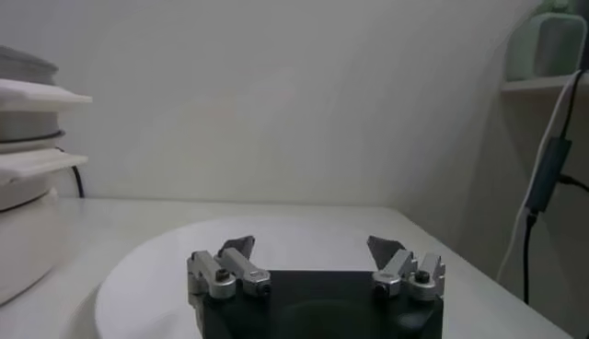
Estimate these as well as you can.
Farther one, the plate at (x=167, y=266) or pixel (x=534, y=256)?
I think pixel (x=534, y=256).
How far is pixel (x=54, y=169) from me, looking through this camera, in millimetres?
Its depth is about 265 mm.
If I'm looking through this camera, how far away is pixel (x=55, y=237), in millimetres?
About 326 mm.
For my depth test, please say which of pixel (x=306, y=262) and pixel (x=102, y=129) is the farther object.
My answer is pixel (x=102, y=129).
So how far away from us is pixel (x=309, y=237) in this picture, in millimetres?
I'd estimate 432 mm.
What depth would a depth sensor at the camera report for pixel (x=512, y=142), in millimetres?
669 mm from the camera.
